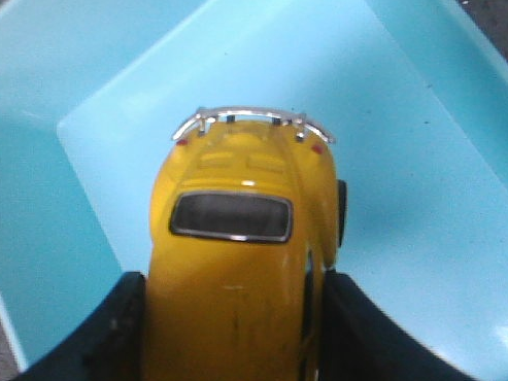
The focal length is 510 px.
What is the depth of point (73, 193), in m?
0.327
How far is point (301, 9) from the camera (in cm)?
30.8
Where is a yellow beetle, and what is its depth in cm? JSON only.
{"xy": [247, 202], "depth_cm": 10.8}
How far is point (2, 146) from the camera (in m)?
0.296
